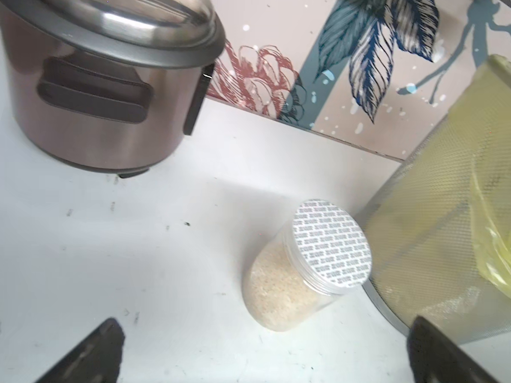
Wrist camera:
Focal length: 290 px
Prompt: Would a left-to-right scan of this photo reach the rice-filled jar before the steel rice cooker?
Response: No

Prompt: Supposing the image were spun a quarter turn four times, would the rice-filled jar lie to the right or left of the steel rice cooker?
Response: Right

